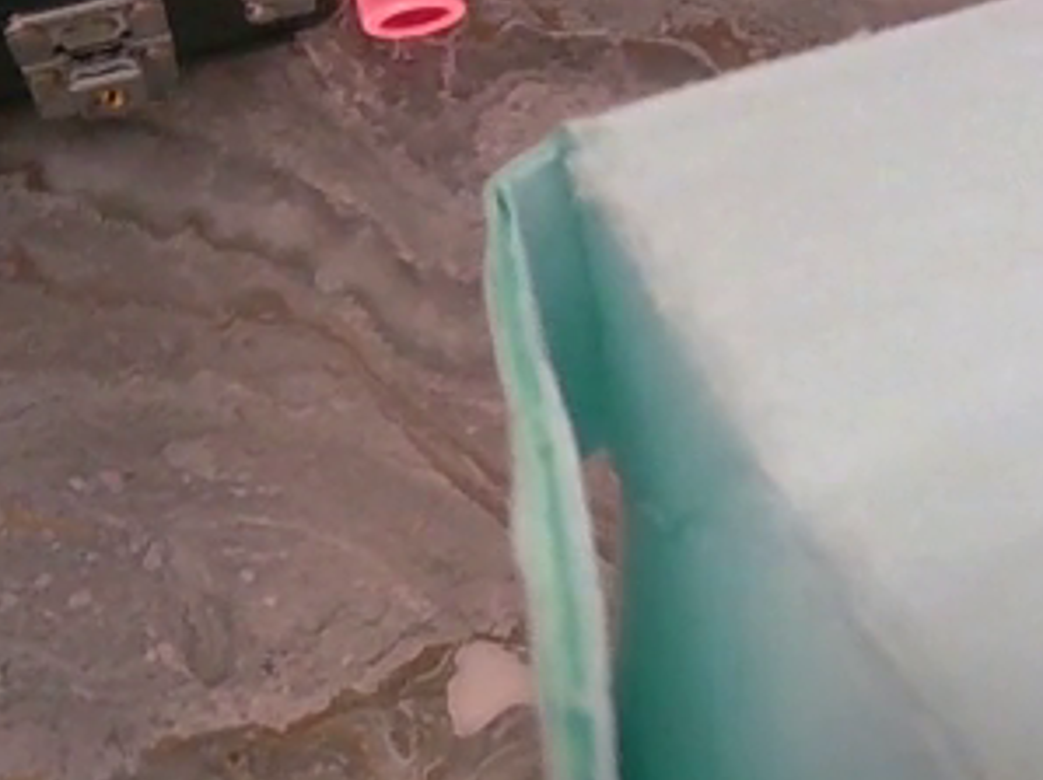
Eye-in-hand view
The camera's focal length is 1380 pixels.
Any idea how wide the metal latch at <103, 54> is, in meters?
0.026 m

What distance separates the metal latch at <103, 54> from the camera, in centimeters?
24.4 cm

